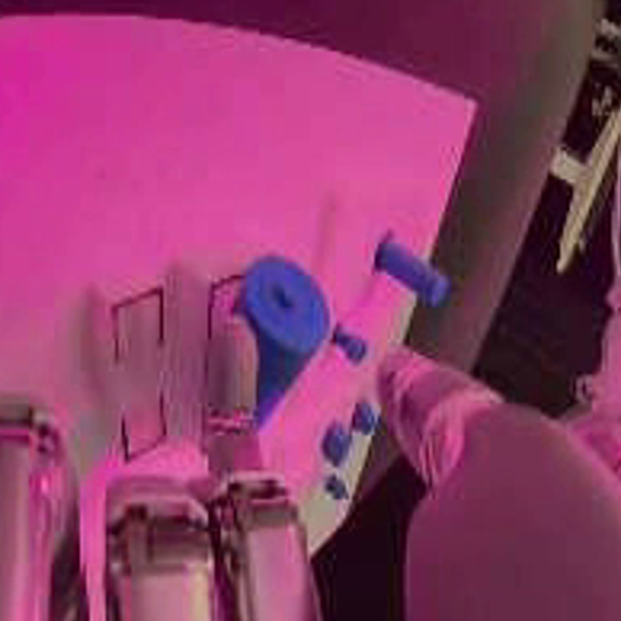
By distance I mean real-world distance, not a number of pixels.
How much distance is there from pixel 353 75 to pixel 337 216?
0.189 ft

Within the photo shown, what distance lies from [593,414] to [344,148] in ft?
0.756

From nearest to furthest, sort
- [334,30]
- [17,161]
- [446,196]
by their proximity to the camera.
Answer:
1. [17,161]
2. [334,30]
3. [446,196]

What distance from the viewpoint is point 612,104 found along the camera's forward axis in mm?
1164

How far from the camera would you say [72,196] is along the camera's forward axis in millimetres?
114

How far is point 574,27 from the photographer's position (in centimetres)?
44.0

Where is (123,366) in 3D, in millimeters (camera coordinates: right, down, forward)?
(-66, 14, 144)

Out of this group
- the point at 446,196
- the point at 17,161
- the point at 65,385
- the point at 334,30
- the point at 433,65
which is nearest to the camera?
the point at 17,161

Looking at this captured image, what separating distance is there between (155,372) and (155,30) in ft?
0.305

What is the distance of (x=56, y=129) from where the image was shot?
10.3cm

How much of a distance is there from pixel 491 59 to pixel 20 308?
1.070ft

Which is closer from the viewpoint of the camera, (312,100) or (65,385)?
(65,385)

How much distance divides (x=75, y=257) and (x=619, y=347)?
31.8 centimetres

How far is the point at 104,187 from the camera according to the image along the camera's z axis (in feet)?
0.397

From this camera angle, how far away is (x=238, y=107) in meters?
0.151

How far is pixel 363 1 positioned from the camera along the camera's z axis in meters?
0.177

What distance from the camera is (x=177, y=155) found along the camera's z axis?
0.453 feet

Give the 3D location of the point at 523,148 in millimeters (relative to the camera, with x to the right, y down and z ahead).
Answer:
(239, -158, 453)

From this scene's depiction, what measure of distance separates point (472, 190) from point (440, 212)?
0.070 m

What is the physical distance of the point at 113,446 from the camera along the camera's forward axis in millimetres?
155

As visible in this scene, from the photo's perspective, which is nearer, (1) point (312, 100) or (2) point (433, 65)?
(1) point (312, 100)

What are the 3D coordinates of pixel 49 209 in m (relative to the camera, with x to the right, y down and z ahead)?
(-0.073, -0.026, 0.109)

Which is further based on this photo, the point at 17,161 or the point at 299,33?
the point at 299,33
